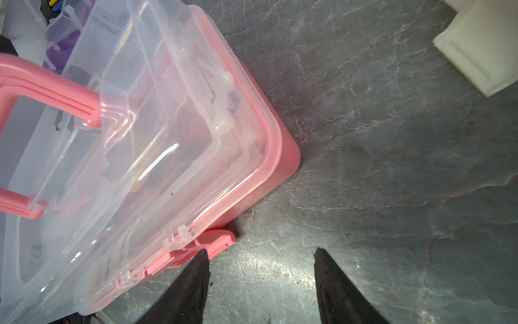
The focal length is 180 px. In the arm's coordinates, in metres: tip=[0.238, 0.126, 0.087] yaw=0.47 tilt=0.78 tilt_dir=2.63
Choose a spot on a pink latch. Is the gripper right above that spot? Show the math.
Pink latch: at (217, 242)
Spot straight below the gripper: (302, 232)
Error right in the image ≈ -0.073 m
Error up in the image ≈ -0.010 m
Image right, in the arm's axes = (cos(yaw), sin(yaw)) = (cos(0.47), sin(0.47)) = (0.892, 0.453)
Image up, in the arm's axes = (-sin(yaw), cos(yaw)) = (-0.453, 0.892)
Move = error right × image right + error up × image up = -0.073 × (0.892, 0.453) + (-0.010) × (-0.453, 0.892) = (-0.061, -0.042) m
New position = tip + move = (0.238, 0.126) + (-0.061, -0.042) = (0.177, 0.084) m
Length of the move = √((-0.061)² + (-0.042)²) = 0.074 m
Lined up (within 0.02 m)? 0.074 ≥ 0.02, so no
